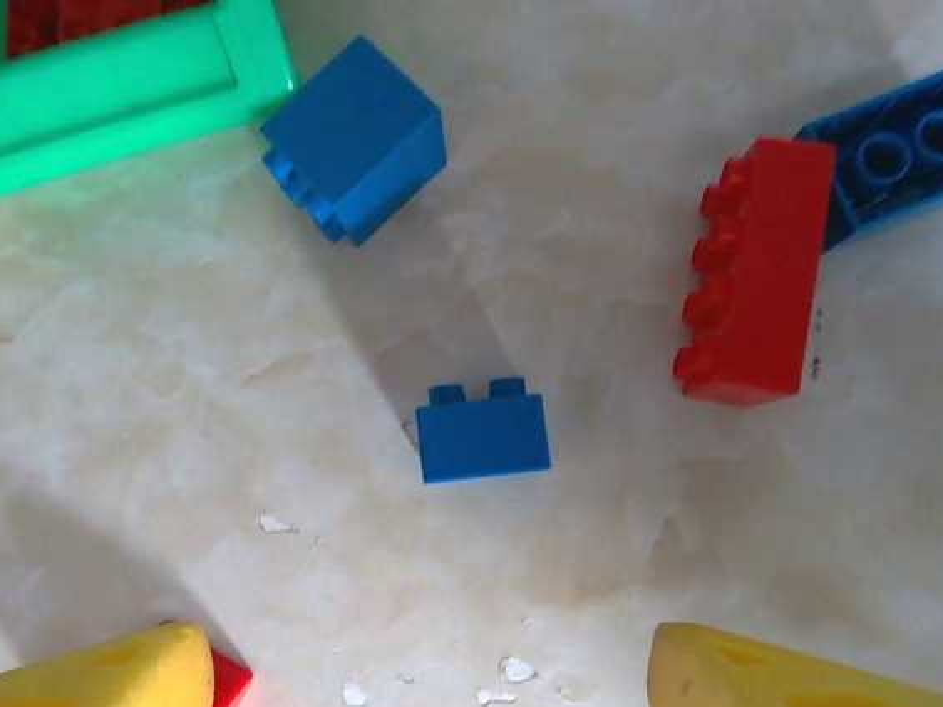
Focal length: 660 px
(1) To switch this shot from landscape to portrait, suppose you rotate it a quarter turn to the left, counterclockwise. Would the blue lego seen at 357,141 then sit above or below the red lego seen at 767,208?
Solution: below
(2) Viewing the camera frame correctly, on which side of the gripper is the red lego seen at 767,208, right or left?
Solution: right
